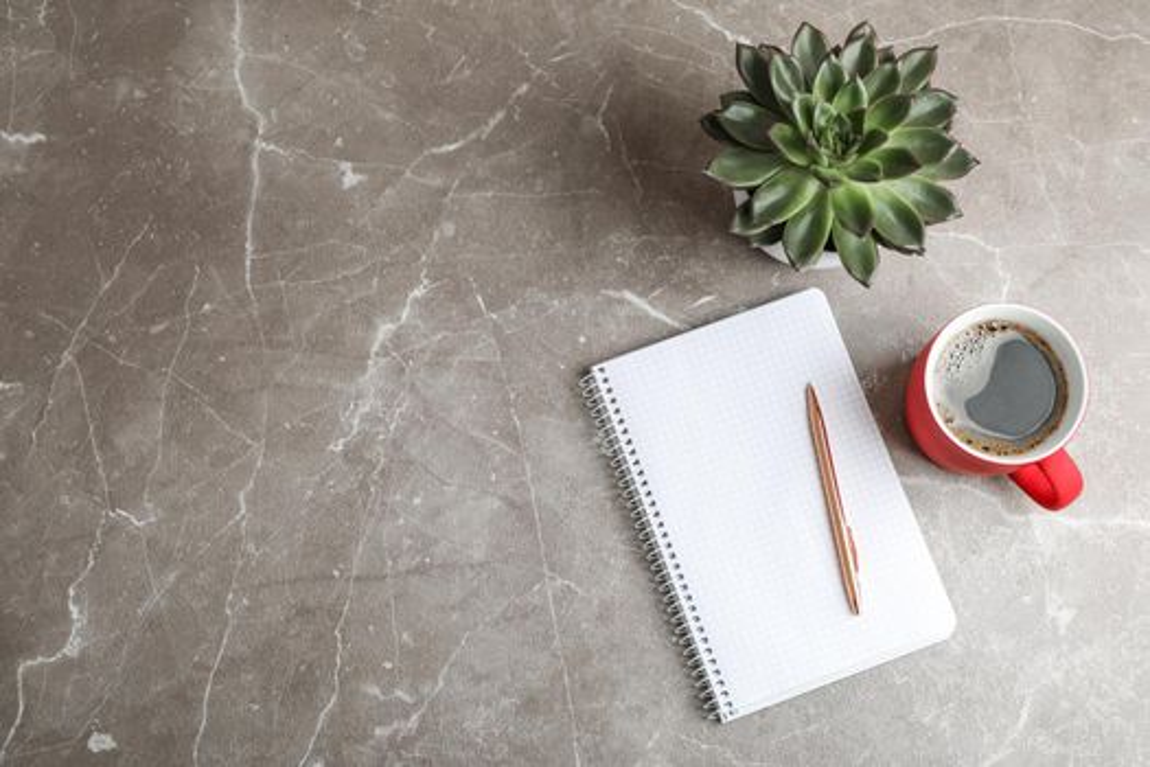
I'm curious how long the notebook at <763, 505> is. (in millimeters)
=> Around 206 mm.
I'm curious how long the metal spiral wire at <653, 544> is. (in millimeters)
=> Around 204 mm.
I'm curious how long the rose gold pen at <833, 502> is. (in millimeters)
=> Around 129 mm.
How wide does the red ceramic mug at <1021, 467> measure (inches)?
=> Around 3.8 in.
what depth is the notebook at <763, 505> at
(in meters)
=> Around 0.938 m.
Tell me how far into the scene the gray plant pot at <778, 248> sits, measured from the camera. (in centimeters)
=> Around 94.5 cm.
